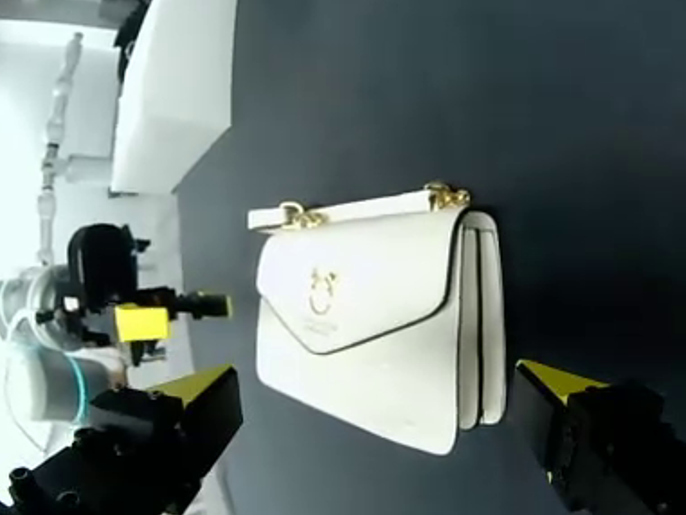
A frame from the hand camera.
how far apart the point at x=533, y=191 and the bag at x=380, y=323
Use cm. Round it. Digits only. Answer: 11
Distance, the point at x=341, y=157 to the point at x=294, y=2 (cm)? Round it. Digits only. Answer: 24
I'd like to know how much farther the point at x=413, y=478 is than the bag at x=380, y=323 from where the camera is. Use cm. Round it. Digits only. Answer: 6
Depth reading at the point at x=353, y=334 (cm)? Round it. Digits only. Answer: 22
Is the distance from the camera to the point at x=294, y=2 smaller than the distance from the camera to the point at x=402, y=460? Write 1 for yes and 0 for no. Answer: 0
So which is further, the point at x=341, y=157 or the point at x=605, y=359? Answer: point at x=341, y=157
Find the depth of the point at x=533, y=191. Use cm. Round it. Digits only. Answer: 19
